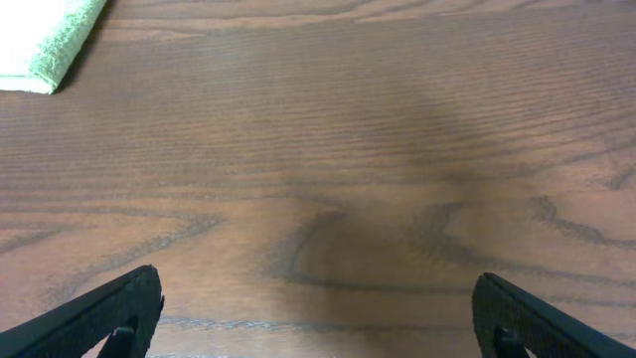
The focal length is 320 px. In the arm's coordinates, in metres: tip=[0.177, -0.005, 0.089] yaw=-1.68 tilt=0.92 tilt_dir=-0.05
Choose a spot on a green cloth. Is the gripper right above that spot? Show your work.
Green cloth: at (45, 25)
Going straight down, the gripper lands at: (328, 321)
Offset right in the image ≈ -0.241 m
Offset up in the image ≈ 0.229 m
Image right, in the arm's axes = (cos(yaw), sin(yaw)) = (cos(-1.68), sin(-1.68)) = (-0.109, -0.994)
Image up, in the arm's axes = (-sin(yaw), cos(yaw)) = (0.994, -0.109)
Move = offset right × image right + offset up × image up = -0.241 × (-0.109, -0.994) + 0.229 × (0.994, -0.109) = (0.254, 0.215) m
Target = tip + move = (0.177, -0.005) + (0.254, 0.215) = (0.431, 0.210) m
Length of the move = √(0.254² + 0.215²) = 0.333 m
Lined up (within 0.02 m)? 0.333 ≥ 0.02, so no
